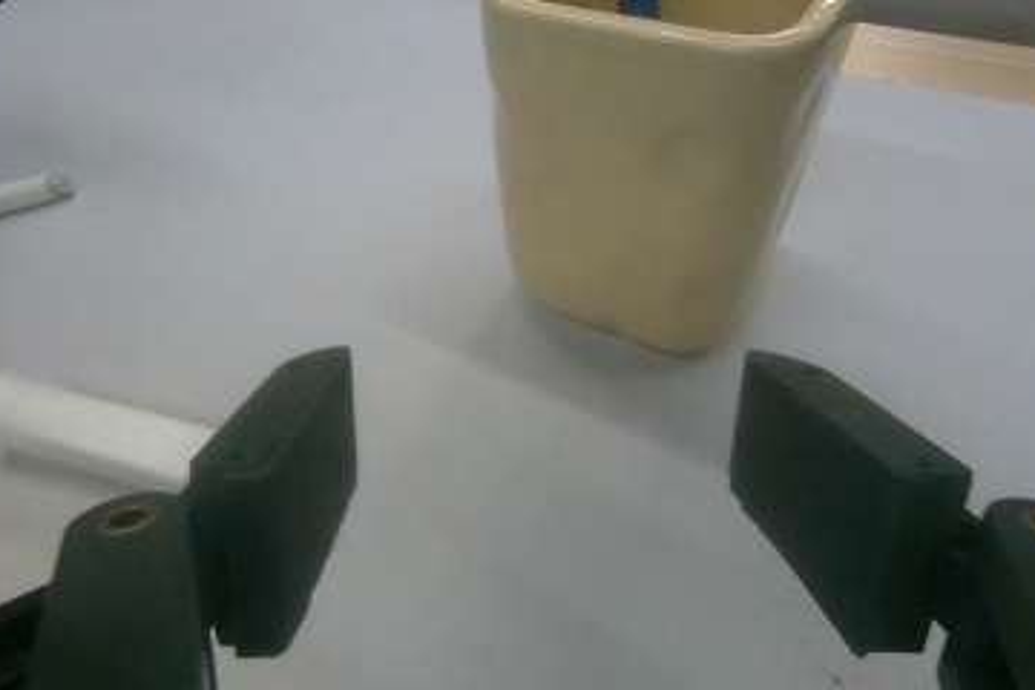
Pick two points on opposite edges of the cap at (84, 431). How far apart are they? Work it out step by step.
Real span ≈ 2.4 cm
Opposite edges: (74, 469), (93, 397)
Apparent span = sqrt((93 - 74)^2 + (469 - 397)^2) = 74 px
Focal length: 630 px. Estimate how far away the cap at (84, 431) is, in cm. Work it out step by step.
Distance from the camera = focal length * real span / apparent span = 630 * 2.4 / 74 = 20.4 cm
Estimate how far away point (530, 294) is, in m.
0.24
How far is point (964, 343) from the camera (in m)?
0.21
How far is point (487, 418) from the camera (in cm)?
20.9
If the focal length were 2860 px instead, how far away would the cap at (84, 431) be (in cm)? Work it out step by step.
Distance from the camera = focal length * real span / apparent span = 2860 * 2.4 / 74 = 92.8 cm
